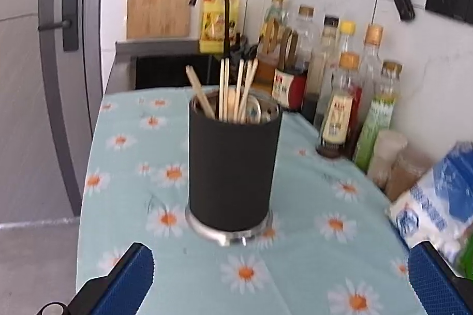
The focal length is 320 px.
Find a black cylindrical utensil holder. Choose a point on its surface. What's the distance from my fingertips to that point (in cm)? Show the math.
Where the fingertips would meet: pixel (282, 240), depth ≈ 13.1 cm
Black cylindrical utensil holder: pixel (231, 158), depth ≈ 33.4 cm
Ahead = object depth − fingertip depth = 33.4 − 13.1 = 20.3 cm
Right of the fingertips ≈ -5.5 cm
Down from the fingertips ≈ -3.4 cm
Straight-line distance = √(ahead² + right² + down²) = √(20.3² + (-5.5)² + (-3.4)²) = 21.3 cm
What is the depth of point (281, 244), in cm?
39.9
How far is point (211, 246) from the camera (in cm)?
37.8
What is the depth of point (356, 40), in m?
0.634
